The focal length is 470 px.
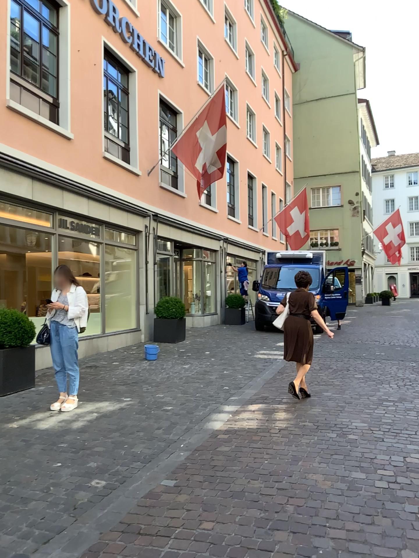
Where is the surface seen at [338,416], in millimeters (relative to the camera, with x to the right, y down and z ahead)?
(1285, 1398, 4676)

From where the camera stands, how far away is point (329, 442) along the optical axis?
3.94 meters

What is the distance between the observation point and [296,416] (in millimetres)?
4715

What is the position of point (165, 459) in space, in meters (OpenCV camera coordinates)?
(-0.35, 1.45, 3.70)

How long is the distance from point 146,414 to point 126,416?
21cm

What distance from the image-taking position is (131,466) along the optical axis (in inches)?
141

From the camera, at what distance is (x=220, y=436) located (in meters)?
4.21

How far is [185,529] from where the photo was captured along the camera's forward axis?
2.62m

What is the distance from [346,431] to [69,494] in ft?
8.03

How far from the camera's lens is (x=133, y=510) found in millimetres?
2885

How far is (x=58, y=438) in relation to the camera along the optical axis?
420cm

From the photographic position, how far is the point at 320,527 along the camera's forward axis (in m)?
2.60

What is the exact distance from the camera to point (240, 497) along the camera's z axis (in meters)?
2.99

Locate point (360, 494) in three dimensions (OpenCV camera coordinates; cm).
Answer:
(96, 140, 298)
